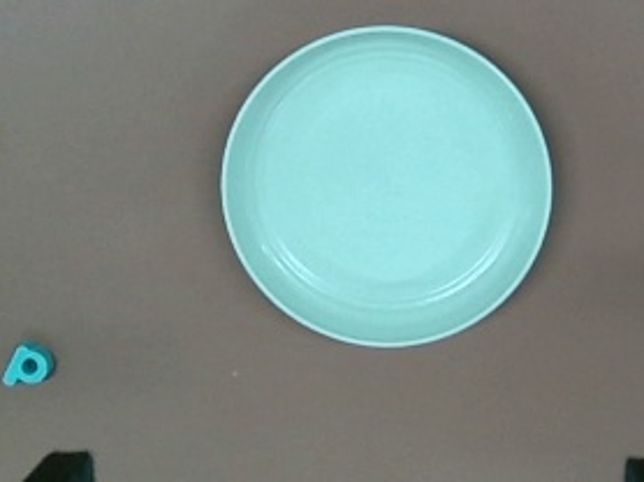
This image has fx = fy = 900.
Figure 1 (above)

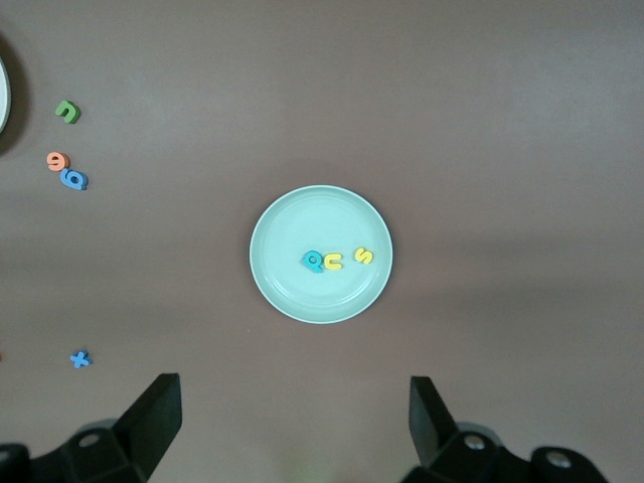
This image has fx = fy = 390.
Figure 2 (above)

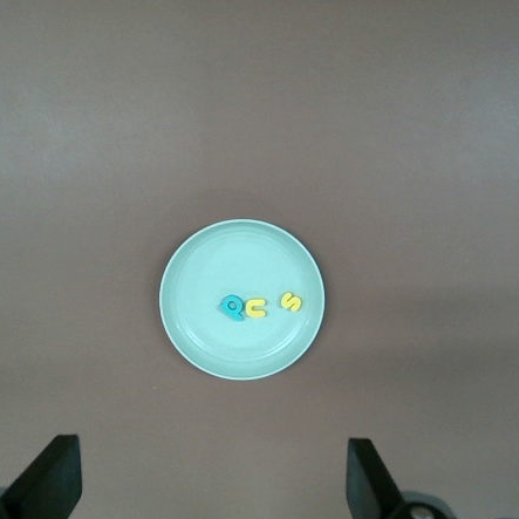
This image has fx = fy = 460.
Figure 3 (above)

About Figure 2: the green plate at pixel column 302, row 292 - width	20 cm.
